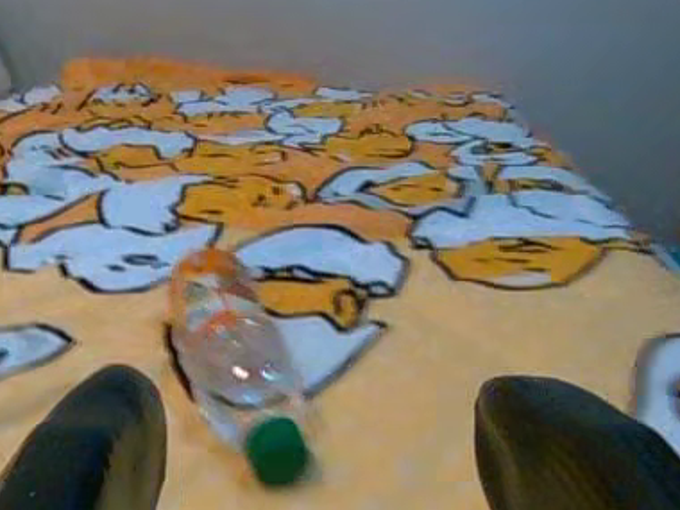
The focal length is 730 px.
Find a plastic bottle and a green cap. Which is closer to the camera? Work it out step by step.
Plastic bottle: pixel (235, 360), depth ≈ 40.1 cm
Green cap: pixel (274, 444), depth ≈ 33.9 cm
Compare the depths: 33.9 < 40.1
Answer: green cap
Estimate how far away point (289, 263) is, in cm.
54.8
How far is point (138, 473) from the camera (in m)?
0.084
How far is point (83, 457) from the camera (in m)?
0.071
